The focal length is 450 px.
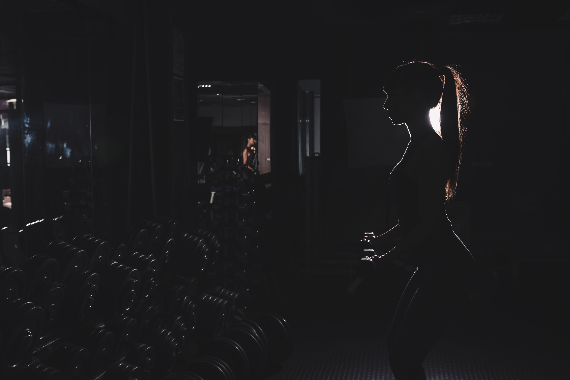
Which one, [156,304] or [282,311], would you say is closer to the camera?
[156,304]

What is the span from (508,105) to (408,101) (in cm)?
524

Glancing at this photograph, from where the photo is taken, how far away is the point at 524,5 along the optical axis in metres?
4.87

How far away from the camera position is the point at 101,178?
11.0ft

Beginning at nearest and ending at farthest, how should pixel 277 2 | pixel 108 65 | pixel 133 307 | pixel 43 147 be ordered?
pixel 133 307, pixel 43 147, pixel 108 65, pixel 277 2

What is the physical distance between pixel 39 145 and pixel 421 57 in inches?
157

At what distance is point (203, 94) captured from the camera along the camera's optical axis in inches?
229

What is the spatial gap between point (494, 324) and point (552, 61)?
4199 mm

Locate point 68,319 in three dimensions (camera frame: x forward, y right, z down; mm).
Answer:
(1995, -959, 574)

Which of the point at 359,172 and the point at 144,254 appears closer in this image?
the point at 144,254

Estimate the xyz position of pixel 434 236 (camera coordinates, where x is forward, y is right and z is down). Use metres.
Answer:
(1.32, 0.44, 0.14)

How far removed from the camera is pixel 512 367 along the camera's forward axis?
253 cm

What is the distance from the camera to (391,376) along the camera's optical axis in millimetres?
2443

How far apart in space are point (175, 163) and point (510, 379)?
9.10 feet

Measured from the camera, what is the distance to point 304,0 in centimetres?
463

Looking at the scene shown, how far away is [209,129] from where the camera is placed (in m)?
5.65

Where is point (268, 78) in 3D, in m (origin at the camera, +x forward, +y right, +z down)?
(5.69, -0.21, -1.42)

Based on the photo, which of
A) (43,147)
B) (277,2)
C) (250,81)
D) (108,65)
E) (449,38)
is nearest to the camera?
(43,147)

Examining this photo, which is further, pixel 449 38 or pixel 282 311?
pixel 449 38

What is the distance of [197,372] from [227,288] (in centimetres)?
111

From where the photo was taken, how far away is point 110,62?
3.34m

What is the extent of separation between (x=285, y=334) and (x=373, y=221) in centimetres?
248

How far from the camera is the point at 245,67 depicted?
5.51 metres
